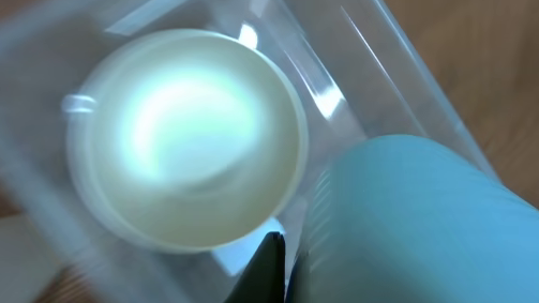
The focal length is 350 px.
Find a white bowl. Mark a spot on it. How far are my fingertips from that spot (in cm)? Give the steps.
Where the fingertips would meet: pixel (294, 247), depth ≈ 9.5 cm
White bowl: pixel (186, 145), depth ≈ 32.8 cm
Forward = object depth - fingertip depth = 32.8 - 9.5 = 23.3 cm
Right of the fingertips ≈ -10.4 cm
Down from the fingertips ≈ -1.4 cm
Total distance = √(forward² + right² + down²) = √(23.3² + (-10.4)² + (-1.4)²) = 25.6 cm
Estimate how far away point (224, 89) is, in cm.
33.0
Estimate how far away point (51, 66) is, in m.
0.255
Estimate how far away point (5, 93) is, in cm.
23.2
